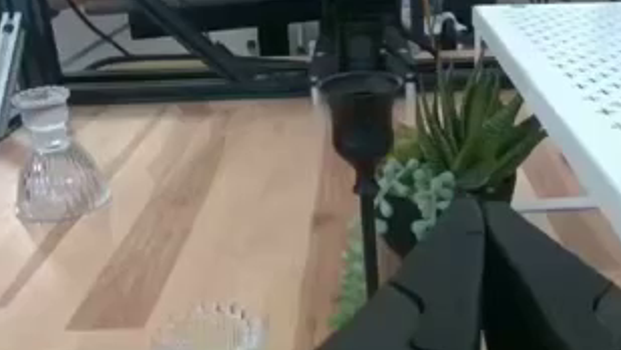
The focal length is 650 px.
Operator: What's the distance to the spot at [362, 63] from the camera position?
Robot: about 73.4 cm
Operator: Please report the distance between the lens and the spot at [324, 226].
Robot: about 48.3 cm
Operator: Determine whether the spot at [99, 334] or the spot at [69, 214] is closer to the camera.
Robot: the spot at [99, 334]
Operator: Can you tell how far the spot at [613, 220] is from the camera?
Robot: about 21.1 cm
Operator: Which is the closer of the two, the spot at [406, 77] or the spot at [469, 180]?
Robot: the spot at [469, 180]
